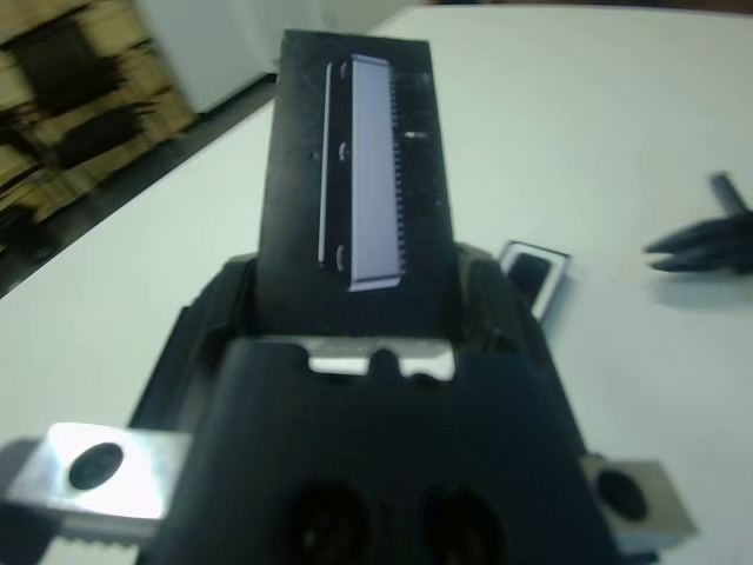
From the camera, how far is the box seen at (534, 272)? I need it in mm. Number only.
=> 268
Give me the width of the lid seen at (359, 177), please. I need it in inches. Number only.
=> 2.1
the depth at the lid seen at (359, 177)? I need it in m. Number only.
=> 0.105
